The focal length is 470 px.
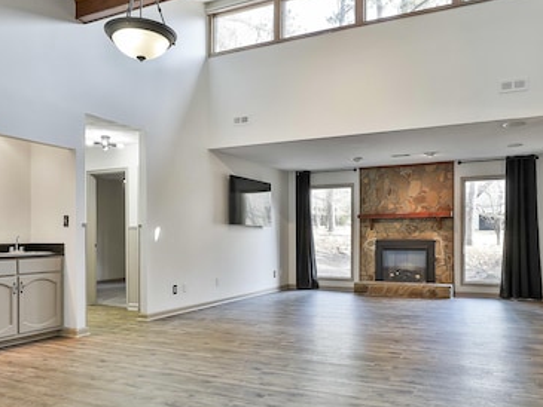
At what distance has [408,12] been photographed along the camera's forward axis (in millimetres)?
6094

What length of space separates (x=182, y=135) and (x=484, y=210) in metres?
5.33

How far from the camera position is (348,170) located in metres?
9.45

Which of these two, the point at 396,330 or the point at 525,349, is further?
the point at 396,330

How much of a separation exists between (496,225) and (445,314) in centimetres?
264

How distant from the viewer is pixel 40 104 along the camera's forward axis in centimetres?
498

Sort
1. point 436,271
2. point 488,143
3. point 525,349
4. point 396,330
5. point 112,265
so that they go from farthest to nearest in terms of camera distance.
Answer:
1. point 112,265
2. point 436,271
3. point 488,143
4. point 396,330
5. point 525,349

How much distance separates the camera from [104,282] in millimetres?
10454

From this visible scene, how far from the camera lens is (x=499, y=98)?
546 centimetres

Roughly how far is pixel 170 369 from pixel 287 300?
13.7 feet

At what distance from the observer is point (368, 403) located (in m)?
2.94

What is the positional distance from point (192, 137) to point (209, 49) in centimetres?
150

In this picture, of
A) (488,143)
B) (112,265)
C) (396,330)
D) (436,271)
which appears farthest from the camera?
(112,265)

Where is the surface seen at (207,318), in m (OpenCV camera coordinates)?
(-0.84, 1.54, 6.18)

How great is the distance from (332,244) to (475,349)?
17.5 feet

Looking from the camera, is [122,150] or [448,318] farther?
[122,150]

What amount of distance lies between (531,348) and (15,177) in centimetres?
580

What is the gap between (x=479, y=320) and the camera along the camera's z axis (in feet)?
19.1

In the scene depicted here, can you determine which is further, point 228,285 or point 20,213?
point 228,285

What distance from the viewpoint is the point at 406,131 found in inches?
239

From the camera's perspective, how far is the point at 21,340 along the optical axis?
16.0 ft

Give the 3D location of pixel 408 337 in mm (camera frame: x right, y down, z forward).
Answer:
(1458, 1435, 4853)

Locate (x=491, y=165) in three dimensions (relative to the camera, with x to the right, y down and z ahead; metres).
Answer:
(3.88, -0.65, 8.18)
